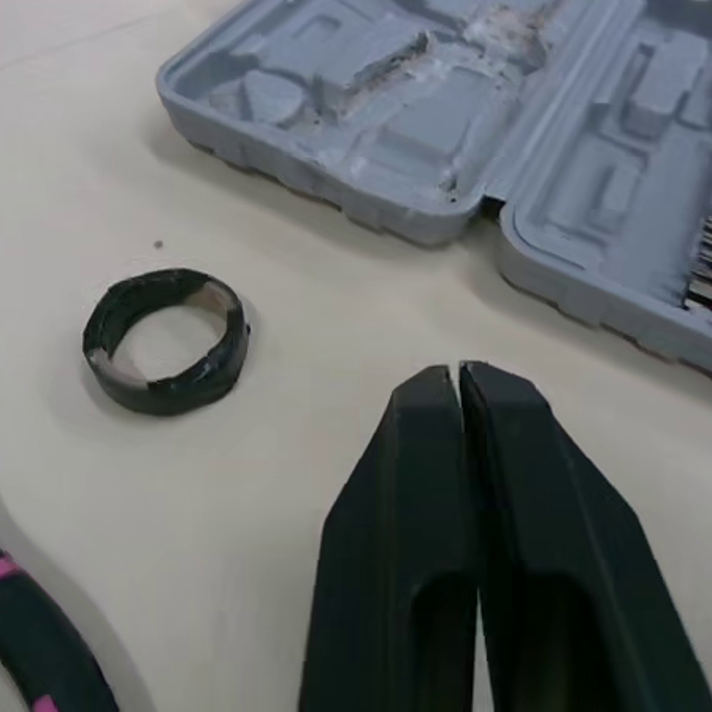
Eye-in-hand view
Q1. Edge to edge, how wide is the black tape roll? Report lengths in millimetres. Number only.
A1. 42

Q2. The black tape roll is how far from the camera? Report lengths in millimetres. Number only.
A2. 166

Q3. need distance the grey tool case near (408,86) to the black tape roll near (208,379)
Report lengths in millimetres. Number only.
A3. 149

